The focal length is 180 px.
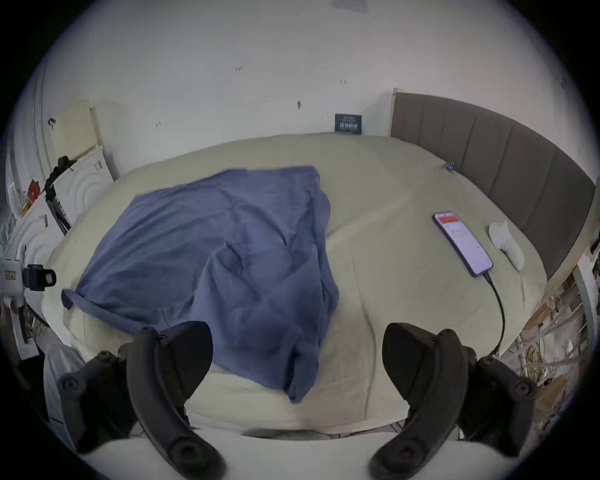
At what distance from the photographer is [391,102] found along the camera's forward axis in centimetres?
81.4

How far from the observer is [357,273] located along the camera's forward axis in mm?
234

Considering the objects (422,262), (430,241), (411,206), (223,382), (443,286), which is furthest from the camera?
(411,206)

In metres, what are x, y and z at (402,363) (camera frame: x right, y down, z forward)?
(0.062, 0.074, 0.078)

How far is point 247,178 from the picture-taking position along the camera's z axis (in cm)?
41.3

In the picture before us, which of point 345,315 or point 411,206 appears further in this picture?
point 411,206

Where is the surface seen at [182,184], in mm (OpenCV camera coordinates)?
(-368, -177, 463)

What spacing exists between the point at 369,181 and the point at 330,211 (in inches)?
7.02

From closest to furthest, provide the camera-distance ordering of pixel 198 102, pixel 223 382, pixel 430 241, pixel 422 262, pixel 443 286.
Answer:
pixel 223 382
pixel 443 286
pixel 422 262
pixel 430 241
pixel 198 102

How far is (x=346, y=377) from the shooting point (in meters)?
0.145

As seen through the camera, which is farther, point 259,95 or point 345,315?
point 259,95

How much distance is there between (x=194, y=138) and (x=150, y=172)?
37.8 centimetres

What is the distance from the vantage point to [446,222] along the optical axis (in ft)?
0.944

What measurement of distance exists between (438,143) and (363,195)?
21.60 inches

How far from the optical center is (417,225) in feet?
0.962

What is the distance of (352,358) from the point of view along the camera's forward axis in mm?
159

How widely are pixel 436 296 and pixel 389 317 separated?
8.5 cm

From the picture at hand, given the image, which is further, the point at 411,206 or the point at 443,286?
the point at 411,206

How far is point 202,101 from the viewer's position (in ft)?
2.493

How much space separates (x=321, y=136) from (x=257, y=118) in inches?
16.79

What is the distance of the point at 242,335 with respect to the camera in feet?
0.570

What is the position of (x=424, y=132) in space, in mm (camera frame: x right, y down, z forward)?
(571, -498, 582)

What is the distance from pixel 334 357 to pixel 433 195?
43.6cm
